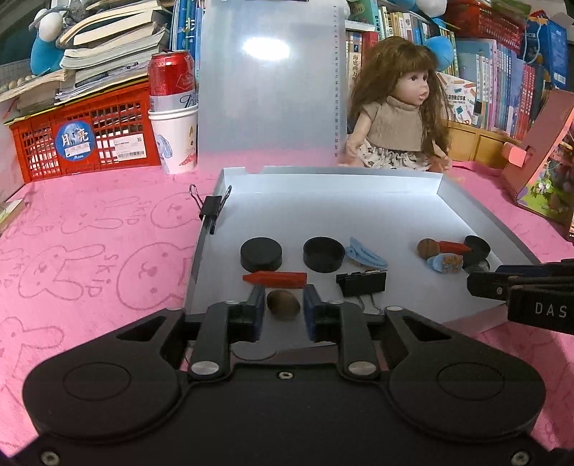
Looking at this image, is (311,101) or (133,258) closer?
(133,258)

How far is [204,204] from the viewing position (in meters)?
0.225

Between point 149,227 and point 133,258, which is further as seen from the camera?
point 149,227

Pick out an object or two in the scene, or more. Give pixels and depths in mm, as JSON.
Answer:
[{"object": "blue hair clip", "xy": [366, 253], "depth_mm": 214}, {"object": "black binder clip", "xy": [361, 283], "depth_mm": 185}, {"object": "shallow white tray", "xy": [323, 215], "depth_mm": 276}, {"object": "paper cup", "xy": [174, 118], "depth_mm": 325}, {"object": "red crate", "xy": [86, 140], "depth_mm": 369}, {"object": "brown nut", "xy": [283, 304], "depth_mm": 171}]

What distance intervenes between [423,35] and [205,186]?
20.88 inches

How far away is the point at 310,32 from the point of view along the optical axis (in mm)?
333

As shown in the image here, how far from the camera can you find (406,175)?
32.5 cm

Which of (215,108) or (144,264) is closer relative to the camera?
(144,264)

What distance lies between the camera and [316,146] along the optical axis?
0.382 m

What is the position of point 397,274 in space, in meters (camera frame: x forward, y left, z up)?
(0.207, -0.093, -0.040)

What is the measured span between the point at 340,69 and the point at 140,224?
35.0 cm

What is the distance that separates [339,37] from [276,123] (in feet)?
0.584

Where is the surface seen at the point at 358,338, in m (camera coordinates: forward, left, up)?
(0.073, -0.022, -0.034)

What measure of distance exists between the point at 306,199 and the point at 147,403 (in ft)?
0.894

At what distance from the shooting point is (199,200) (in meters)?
0.304

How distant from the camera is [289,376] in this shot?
5.8 cm

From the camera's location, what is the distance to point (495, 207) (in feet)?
1.098

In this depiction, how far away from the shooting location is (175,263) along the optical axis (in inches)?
8.33
